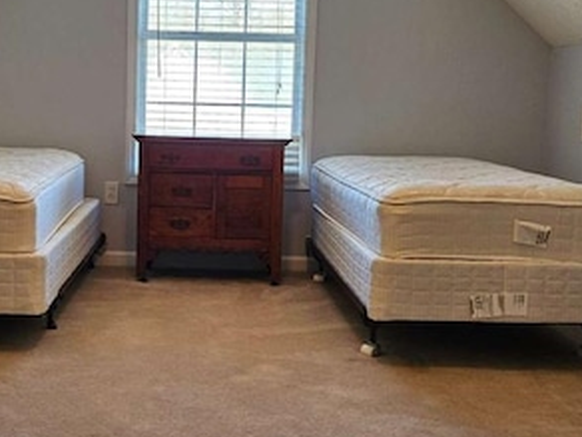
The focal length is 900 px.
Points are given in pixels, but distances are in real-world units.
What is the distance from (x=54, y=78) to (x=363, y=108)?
1585 mm

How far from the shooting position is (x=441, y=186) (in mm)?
3102

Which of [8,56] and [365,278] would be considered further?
[8,56]

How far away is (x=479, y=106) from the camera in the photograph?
15.5 ft

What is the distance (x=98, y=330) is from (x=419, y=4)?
2.41 meters

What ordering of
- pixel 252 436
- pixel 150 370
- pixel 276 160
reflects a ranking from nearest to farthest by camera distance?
pixel 252 436, pixel 150 370, pixel 276 160

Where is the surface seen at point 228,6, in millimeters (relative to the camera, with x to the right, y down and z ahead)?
(-320, -1076, 4556)

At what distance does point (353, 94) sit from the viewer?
4.64m

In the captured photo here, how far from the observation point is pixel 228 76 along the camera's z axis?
4603 millimetres

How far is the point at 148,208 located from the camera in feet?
13.6

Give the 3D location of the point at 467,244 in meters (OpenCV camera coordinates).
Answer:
(0.57, 0.08, 3.05)

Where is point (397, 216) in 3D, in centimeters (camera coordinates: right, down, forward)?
(34, -1, 301)

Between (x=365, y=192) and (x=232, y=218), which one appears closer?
(x=365, y=192)

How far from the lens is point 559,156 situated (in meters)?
4.56

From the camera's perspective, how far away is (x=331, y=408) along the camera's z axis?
259 centimetres

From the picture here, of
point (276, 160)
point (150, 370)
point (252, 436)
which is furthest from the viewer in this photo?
point (276, 160)

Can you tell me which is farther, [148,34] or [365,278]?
[148,34]

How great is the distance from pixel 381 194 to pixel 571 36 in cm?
178

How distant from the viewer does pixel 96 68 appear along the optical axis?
14.7 ft

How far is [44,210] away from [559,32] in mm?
2641

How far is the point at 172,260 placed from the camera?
4.64 meters

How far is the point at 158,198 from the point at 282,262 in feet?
2.57

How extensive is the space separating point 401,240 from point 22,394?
4.25 ft
